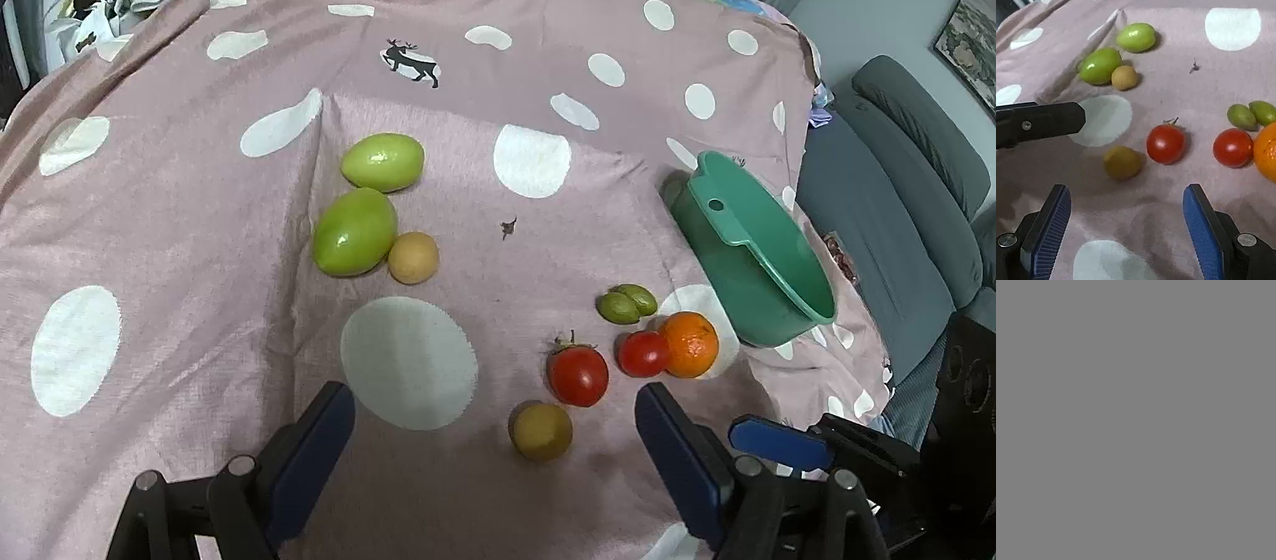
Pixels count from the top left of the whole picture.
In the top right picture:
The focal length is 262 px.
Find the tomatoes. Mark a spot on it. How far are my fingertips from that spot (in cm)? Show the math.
Where the fingertips would meet: pixel (1130, 193), depth ≈ 12.9 cm
Tomatoes: pixel (1166, 144), depth ≈ 19.4 cm
Forward = object depth − fingertip depth = 19.4 − 12.9 = 6.5 cm
Right of the fingertips ≈ 2.8 cm
Down from the fingertips ≈ -2.0 cm
Total distance = √(forward² + right² + down²) = √(6.5² + 2.8² + (-2.0)²) = 7.4 cm
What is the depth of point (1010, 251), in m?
0.068
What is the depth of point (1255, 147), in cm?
16.4
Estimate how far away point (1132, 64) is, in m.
0.308
